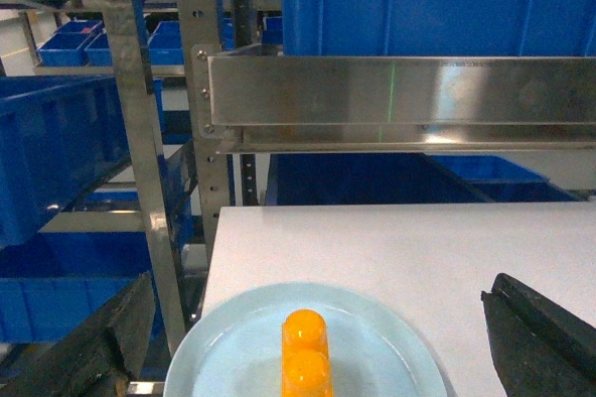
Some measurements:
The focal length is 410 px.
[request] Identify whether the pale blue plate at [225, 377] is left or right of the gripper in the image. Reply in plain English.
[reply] Aligning the TCP with the pale blue plate at [225, 377] requires a shift to the left.
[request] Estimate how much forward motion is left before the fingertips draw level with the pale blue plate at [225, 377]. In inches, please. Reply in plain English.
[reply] Measured along the approach axis, the fingertips are short of the pale blue plate at [225, 377] by 4.4 in.
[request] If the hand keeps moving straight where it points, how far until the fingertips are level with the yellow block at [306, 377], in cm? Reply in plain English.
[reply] Measured along the approach axis, the fingertips are short of the yellow block at [306, 377] by 7.2 cm.
